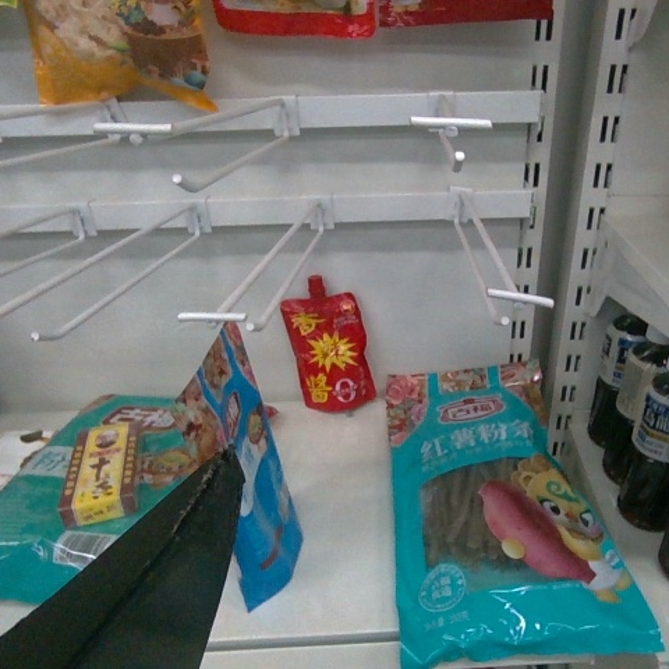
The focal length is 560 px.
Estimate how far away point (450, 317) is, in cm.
70.6
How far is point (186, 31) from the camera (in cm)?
48.8
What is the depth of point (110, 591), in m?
0.07
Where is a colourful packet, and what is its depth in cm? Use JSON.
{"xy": [324, 324], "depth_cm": 68.5}
